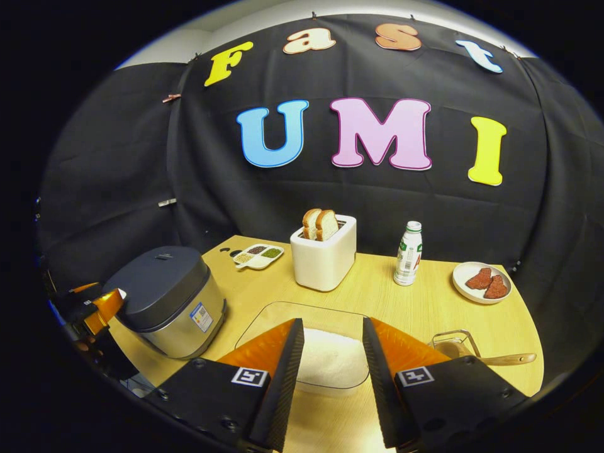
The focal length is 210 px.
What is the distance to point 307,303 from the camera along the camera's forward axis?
1.592 ft

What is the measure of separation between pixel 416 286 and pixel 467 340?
0.25m

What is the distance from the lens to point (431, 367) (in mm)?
52

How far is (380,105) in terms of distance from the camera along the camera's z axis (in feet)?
1.92

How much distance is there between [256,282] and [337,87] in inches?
33.67

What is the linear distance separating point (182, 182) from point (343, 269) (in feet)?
2.98

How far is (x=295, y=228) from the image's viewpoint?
0.90 meters

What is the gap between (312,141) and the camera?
2.406ft

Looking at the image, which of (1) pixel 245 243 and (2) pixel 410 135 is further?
(1) pixel 245 243

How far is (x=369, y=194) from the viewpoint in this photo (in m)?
0.73

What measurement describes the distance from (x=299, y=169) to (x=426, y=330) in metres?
0.76

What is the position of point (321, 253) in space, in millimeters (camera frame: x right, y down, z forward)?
(45, 74, 476)

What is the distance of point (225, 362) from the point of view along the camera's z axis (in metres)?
0.08

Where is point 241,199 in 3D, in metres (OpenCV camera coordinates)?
(-0.279, -0.142, 0.894)

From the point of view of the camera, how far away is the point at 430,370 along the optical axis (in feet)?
0.17

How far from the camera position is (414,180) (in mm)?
648

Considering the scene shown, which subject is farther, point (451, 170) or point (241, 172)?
point (241, 172)

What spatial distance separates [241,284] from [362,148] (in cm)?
67.3

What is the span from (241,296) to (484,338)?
63.5cm

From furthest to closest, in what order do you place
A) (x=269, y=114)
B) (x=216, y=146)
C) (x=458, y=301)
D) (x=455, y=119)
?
(x=216, y=146)
(x=269, y=114)
(x=455, y=119)
(x=458, y=301)

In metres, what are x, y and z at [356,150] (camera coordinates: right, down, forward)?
(0.194, -0.329, 0.689)

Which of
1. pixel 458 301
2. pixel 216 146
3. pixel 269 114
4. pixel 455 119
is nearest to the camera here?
pixel 458 301

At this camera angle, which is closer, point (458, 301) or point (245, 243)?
point (458, 301)
